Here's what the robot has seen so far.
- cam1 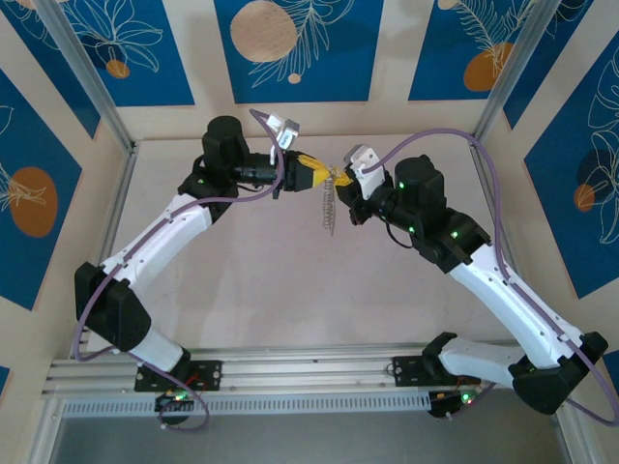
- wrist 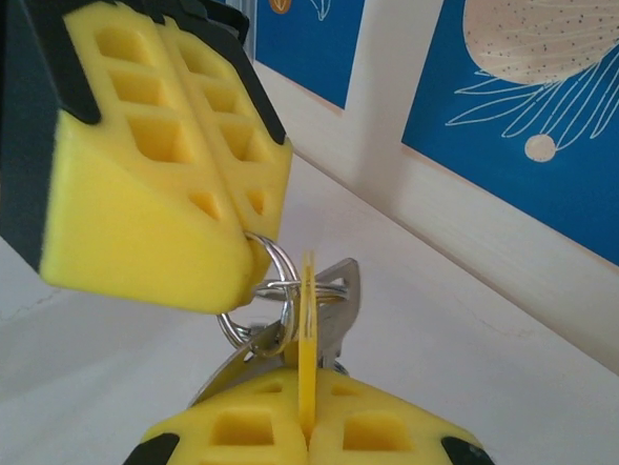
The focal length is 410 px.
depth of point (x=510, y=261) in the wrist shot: 605 mm
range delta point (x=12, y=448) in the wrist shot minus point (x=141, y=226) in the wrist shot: 322 mm
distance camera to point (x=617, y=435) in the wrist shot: 476 mm
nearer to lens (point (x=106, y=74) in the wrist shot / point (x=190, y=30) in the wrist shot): point (x=106, y=74) in the wrist shot
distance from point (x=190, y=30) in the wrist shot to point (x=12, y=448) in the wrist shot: 468 mm
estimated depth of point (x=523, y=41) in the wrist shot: 480 mm
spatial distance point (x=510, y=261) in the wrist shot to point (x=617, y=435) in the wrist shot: 242 mm
